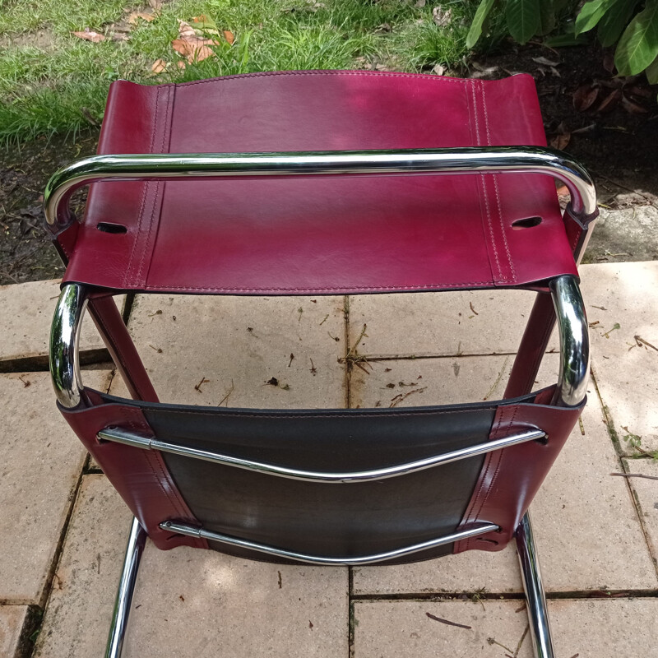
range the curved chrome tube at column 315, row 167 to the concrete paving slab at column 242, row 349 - 0.65 m.
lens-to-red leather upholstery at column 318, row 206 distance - 1.07 m.
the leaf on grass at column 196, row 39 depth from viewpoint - 2.16 m.
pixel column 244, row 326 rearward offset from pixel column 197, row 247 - 0.52 m.
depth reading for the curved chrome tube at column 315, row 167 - 0.91 m.
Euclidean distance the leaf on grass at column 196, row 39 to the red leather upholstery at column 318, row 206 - 1.23 m.
